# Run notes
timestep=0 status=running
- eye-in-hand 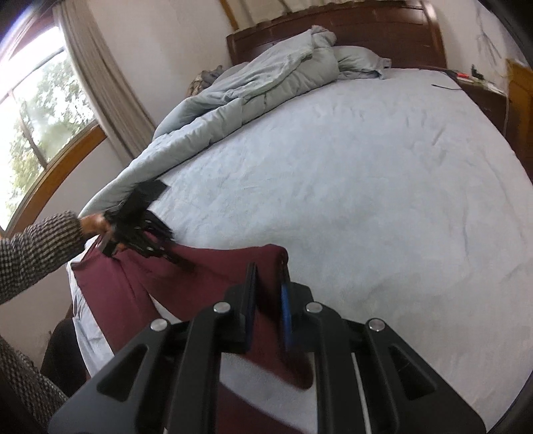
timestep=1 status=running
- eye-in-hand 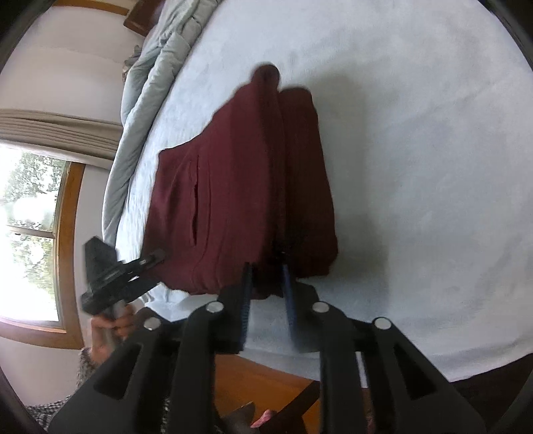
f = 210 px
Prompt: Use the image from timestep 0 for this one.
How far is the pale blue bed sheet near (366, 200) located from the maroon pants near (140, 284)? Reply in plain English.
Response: About 51.2 cm.

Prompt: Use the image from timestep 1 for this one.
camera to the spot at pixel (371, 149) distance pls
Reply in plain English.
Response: 14.8 cm or so.

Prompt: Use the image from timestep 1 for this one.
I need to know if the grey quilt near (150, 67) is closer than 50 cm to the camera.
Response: no

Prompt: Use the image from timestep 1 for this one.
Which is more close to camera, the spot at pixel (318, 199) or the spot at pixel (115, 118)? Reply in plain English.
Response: The spot at pixel (318, 199) is closer to the camera.

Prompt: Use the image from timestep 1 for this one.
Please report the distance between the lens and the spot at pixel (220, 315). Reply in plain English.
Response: The camera is 7.3 cm from the spot at pixel (220, 315).

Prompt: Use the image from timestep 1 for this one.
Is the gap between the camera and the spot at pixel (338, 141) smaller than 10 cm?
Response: no

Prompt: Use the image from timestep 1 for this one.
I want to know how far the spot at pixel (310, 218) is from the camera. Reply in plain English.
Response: I'd estimate 15.8 cm.

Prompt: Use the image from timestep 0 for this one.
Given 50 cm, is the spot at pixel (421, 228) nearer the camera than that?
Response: yes

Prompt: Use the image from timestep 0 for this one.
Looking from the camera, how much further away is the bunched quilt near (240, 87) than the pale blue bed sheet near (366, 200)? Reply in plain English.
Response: The bunched quilt near (240, 87) is farther by 54.2 cm.

